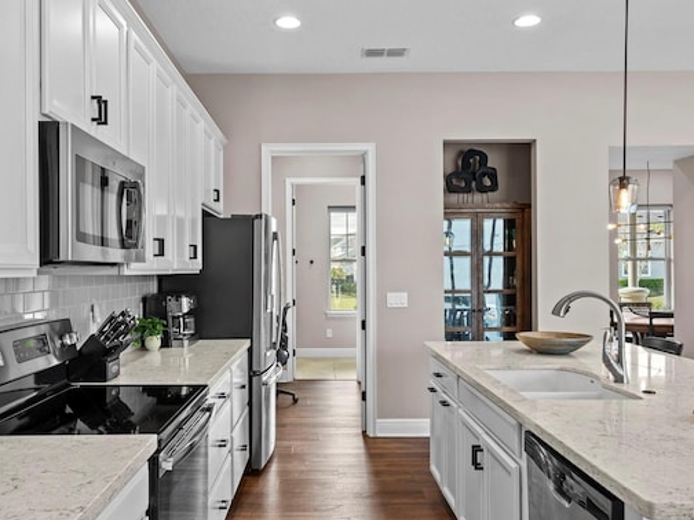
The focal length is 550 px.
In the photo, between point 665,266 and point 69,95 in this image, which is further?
point 665,266

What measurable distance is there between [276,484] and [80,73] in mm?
2570

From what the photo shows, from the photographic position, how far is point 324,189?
8.00 meters

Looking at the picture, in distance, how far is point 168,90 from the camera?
291 centimetres

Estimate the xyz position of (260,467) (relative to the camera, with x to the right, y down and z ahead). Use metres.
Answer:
(-0.56, 1.34, 3.55)

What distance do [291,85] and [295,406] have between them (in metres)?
2.93

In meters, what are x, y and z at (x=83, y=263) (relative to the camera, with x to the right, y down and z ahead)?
(-0.83, 0.01, 1.72)

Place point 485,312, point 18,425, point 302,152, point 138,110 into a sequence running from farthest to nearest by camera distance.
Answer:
point 485,312 > point 302,152 > point 138,110 > point 18,425

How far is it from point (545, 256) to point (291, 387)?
10.1 ft

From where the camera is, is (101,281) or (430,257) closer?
(101,281)

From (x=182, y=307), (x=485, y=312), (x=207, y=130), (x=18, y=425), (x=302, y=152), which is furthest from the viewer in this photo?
(x=485, y=312)

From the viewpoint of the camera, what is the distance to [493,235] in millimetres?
5419

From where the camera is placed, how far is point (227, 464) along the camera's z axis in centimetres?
276

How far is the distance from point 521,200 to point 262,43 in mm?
2887

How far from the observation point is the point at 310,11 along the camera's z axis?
3464mm

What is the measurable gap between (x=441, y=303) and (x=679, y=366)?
2.16 metres

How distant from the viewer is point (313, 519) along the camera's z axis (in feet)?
9.54

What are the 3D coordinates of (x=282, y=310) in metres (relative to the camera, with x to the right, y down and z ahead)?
(-0.51, 0.40, 4.34)

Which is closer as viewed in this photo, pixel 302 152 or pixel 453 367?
pixel 453 367

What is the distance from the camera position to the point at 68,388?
2.09 meters

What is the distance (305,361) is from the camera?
7778 mm

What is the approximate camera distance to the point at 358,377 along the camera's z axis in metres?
6.41

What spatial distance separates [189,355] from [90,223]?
1317mm
